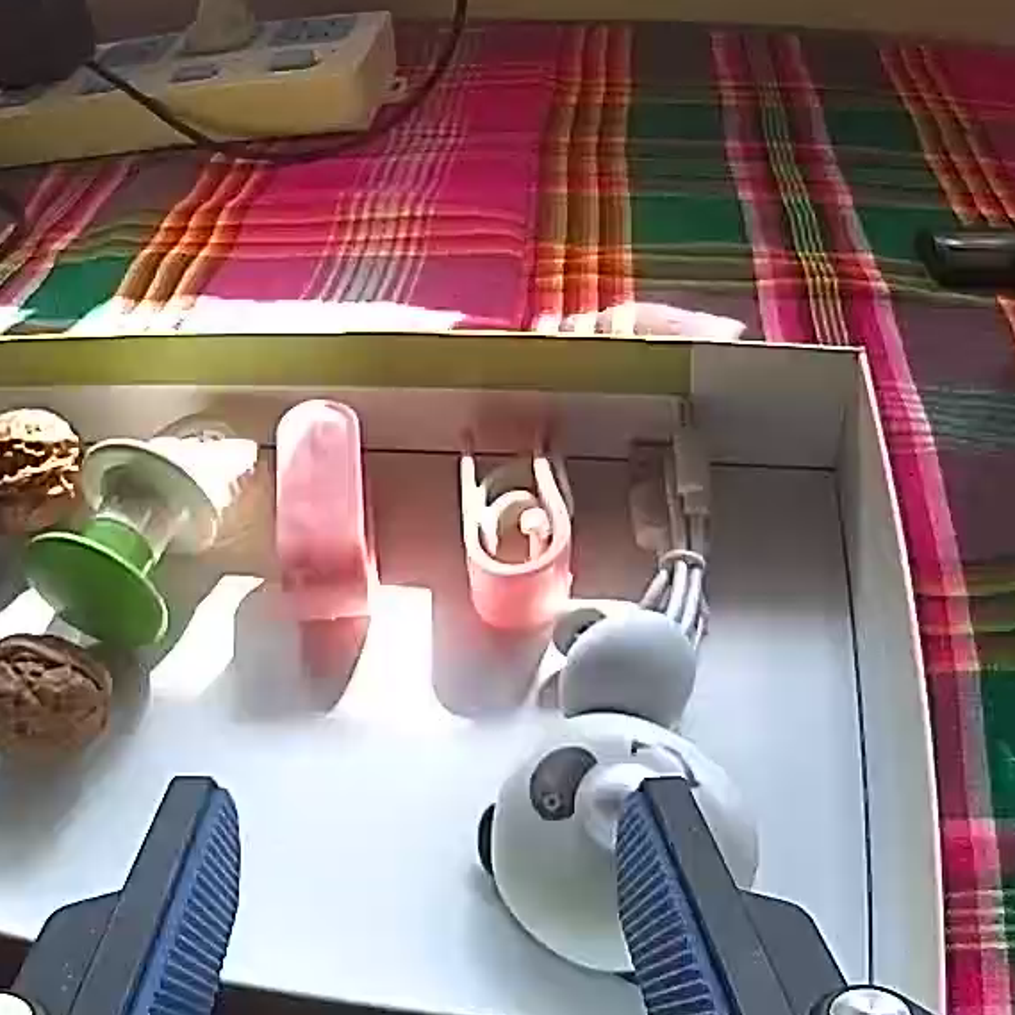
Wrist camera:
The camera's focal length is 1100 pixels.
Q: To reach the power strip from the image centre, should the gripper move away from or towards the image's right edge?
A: away from
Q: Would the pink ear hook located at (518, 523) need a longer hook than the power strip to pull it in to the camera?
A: no
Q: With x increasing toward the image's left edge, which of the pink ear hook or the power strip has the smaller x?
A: the pink ear hook
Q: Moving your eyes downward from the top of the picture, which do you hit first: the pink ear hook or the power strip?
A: the power strip
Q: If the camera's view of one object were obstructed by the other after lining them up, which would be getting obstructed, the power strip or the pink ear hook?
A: the power strip
